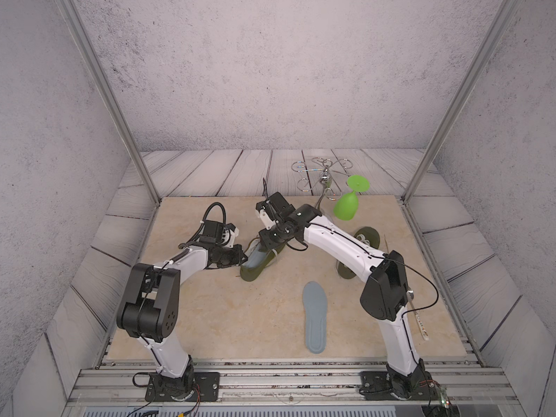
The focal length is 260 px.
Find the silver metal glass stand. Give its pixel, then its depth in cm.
(321, 173), 92.6 cm
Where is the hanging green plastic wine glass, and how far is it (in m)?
(346, 206), 0.960 m
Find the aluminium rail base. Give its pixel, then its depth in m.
(272, 381), 0.763 m
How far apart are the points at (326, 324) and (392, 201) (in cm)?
68.9
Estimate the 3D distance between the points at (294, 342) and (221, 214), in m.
0.47
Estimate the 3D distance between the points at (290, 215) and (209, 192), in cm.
69.9
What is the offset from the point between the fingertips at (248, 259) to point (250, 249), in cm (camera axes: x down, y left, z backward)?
-3.2, -0.7, -2.0
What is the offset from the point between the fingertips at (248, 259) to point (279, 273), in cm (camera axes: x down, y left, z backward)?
5.8, -11.5, -3.6
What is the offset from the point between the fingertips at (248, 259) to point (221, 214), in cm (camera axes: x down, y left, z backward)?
-16.1, 8.3, 8.2
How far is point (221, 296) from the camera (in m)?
0.93
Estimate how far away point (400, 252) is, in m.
1.04
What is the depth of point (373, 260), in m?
0.54
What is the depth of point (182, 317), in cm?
88.6
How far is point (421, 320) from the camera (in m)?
0.86
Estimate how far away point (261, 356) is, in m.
0.81
